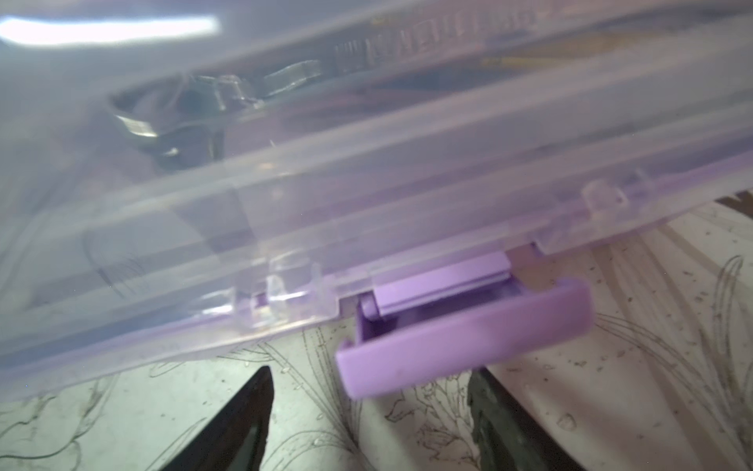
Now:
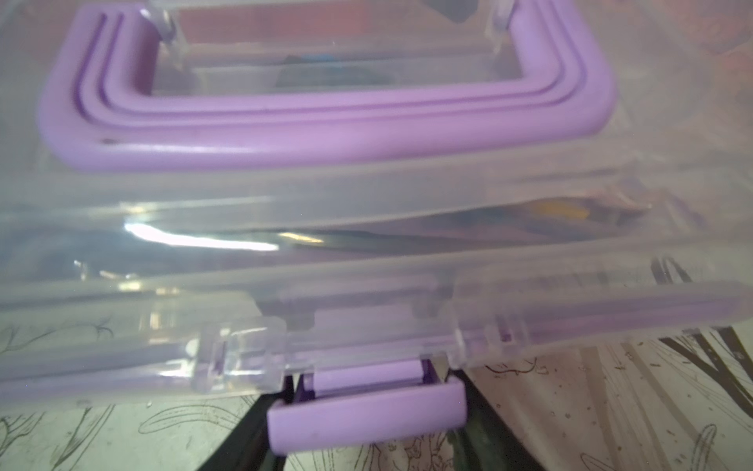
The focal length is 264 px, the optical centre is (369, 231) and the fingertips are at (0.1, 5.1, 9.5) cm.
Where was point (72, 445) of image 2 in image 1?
[94, 398]
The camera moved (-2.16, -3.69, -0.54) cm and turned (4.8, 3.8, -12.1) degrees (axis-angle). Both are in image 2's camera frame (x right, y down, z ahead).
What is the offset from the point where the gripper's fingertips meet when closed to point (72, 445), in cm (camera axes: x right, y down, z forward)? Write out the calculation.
In image 1: (94, 398)
Lens distortion: small
Corrected for the turn = (94, 398) rotated by (-4.8, -3.8, 12.1) degrees = (2, 373)
Shift in y = 373 − 445 = -72 px
Pixels from centre = 373 − 231 = 142 px
Depth = (focal length × move down − pixels from centre × move ahead) / shift = (264 × (-3.69) − 142 × (-0.54)) / (-72) = (-974.16 − (-76.68)) / (-72) = -897.48 / (-72) = 12.5 cm
Right of the camera ≈ -14.1 cm
Down from the camera ≈ 9.5 cm
Offset = (right, down, depth) − fingertips = (-14.1, 9.5, 12.5) − (0.1, 5.1, 9.5) = (-14.2, 4.4, 3.0) cm
Would closing now pinch that exact spot? no
